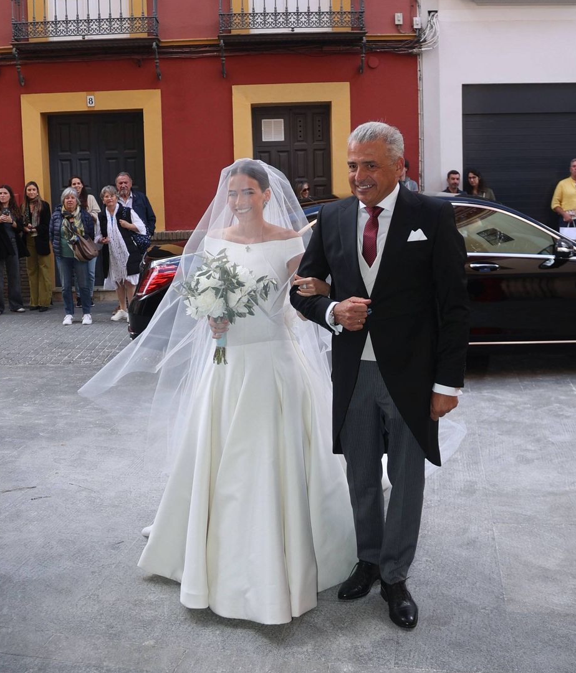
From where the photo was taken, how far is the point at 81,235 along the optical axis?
11.6m

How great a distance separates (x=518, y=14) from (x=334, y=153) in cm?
351

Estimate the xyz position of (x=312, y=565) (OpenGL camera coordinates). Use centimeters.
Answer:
(10, -96, -376)

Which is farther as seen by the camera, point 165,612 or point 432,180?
point 432,180

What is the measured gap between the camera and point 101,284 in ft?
47.1

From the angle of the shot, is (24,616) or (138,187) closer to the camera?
(24,616)

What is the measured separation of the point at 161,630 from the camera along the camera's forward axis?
3632 mm

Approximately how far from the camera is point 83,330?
11145mm

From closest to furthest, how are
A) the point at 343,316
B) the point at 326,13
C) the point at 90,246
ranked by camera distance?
the point at 343,316
the point at 90,246
the point at 326,13

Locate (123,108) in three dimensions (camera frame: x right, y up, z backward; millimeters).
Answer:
(-2593, 3611, -14194)

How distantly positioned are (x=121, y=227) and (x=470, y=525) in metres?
7.61

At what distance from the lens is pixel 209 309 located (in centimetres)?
384

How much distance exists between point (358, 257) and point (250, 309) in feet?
1.78

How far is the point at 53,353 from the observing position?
9.72m

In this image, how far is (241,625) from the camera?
145 inches

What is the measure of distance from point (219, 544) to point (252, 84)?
1140cm

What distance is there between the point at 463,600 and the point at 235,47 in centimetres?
1153

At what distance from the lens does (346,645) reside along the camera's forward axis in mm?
3507

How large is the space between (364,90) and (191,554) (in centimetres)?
1153

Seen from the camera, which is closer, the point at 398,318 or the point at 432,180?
the point at 398,318

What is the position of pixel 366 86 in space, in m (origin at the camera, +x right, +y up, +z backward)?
(1.22, 3.91, -14.10)

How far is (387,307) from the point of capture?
3588 millimetres

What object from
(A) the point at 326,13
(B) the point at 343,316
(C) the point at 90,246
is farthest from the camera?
(A) the point at 326,13
